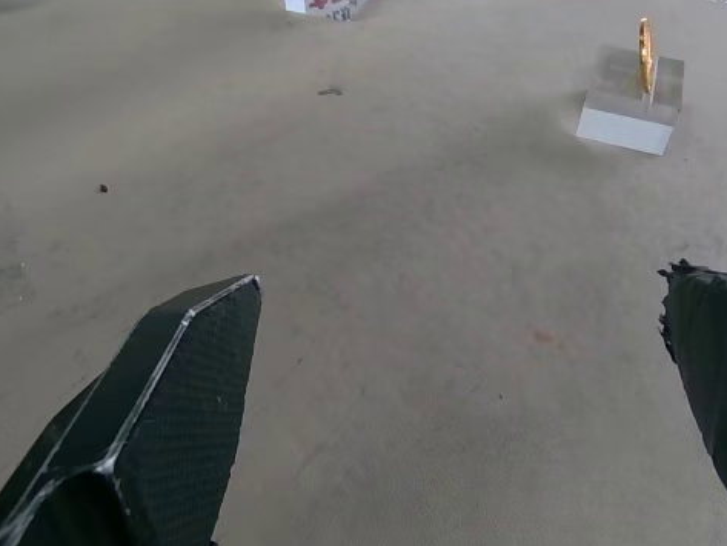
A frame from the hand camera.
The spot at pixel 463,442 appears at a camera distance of 14.0 cm.
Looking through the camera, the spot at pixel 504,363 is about 15.4 cm away.
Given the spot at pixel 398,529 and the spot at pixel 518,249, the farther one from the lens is the spot at pixel 518,249.
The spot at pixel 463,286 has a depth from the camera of 17.0 cm.
